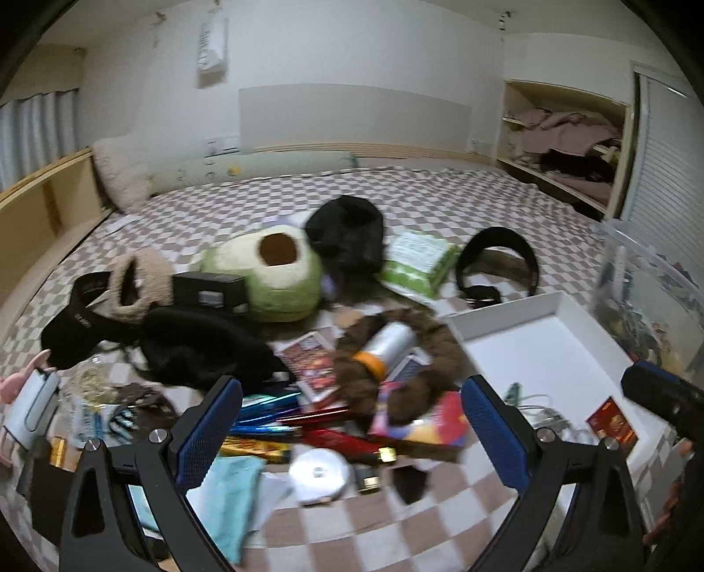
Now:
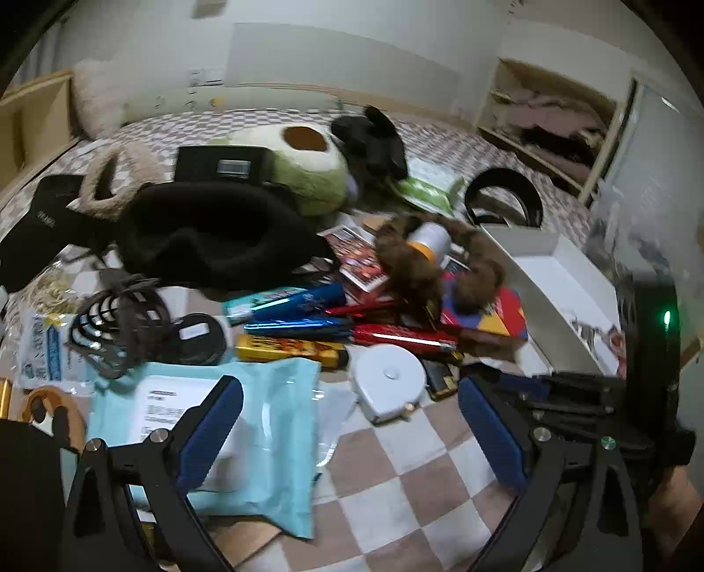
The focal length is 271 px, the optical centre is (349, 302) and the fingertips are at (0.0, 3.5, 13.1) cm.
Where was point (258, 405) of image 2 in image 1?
[216, 484]
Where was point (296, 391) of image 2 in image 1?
[243, 478]
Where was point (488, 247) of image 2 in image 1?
[445, 347]
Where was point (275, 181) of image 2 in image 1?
[249, 301]
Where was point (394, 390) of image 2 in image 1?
[317, 485]
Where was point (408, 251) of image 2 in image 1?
[351, 366]
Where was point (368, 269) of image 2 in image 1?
[323, 379]
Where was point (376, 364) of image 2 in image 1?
[308, 464]
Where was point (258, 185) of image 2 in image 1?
[227, 316]
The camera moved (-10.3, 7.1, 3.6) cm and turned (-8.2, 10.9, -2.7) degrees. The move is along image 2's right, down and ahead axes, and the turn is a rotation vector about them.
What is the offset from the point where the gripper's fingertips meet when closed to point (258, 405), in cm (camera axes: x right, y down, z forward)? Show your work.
Match in image 1: (216, 484)
Lens distortion: too large to triangulate
Depth ≈ 13.0 cm
Right of the camera ≈ -4.8 cm
Down from the camera ≈ 5.5 cm
Offset = (right, down, depth) - fingertips = (-4.8, 5.5, 13.0) - (0.0, 3.5, 13.1) = (-4.8, 2.0, -0.1) cm
Between the fingers? no
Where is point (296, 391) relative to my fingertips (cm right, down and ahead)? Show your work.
Match in image 1: (243, 478)
Lens distortion: too large to triangulate
Depth ≈ 14.8 cm
Right of the camera ≈ -3.0 cm
Down from the camera ≈ 5.1 cm
Offset = (right, down, depth) - fingertips = (-3.0, 5.1, 14.8) - (0.0, 3.5, 13.1) = (-3.0, 1.6, 1.7) cm
Between the fingers? no
